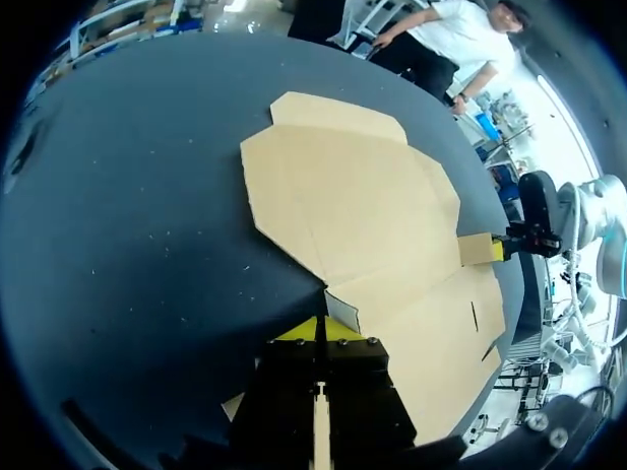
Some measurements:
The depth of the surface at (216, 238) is 117mm.
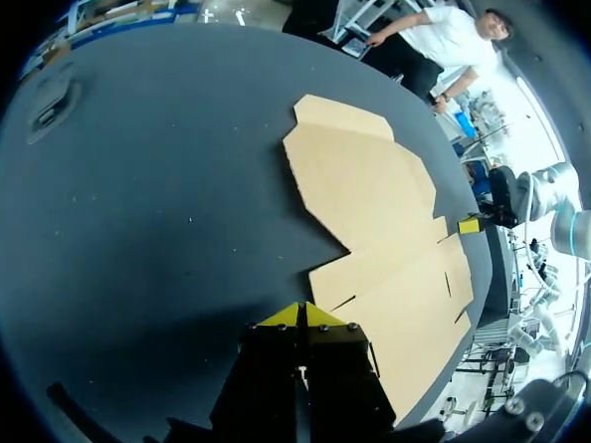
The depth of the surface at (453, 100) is 1145mm.
